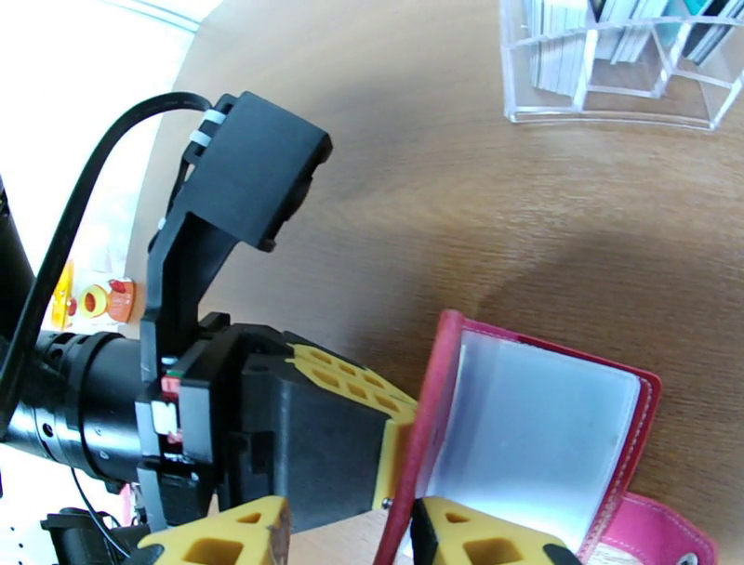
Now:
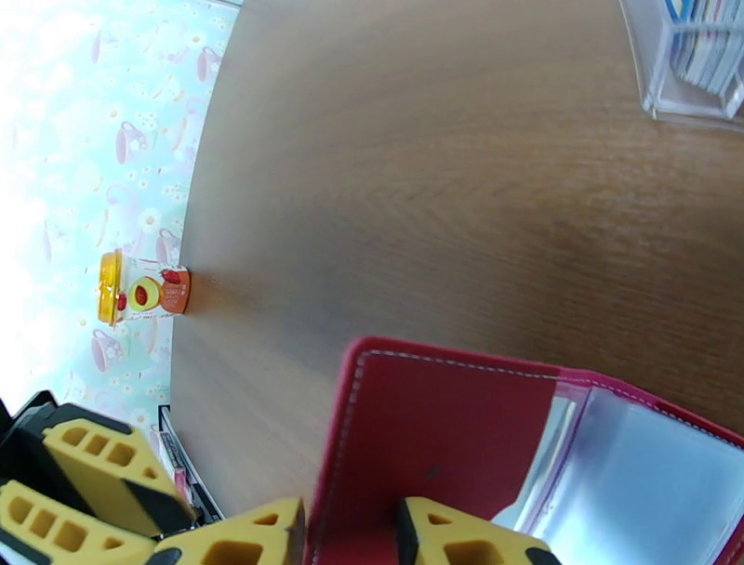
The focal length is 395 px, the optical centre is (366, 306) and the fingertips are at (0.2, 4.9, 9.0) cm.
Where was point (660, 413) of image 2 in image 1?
[527, 345]
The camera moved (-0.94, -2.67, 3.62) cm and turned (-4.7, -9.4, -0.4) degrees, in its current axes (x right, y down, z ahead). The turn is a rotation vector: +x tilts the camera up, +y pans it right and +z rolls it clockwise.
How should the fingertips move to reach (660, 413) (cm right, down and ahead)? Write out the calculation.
In image 1: (527, 345)
Lens distortion: too large to triangulate
Depth by eye ≈ 8.6 cm
Right of the camera ≈ 8.6 cm
Down from the camera ≈ 3.1 cm
From the fingertips = (right, down, depth) - fingertips = (8.6, 3.1, 8.6) - (0.2, 4.9, 9.0) = (8.4, -1.8, -0.4) cm
Would the fingertips close on that exact spot? no
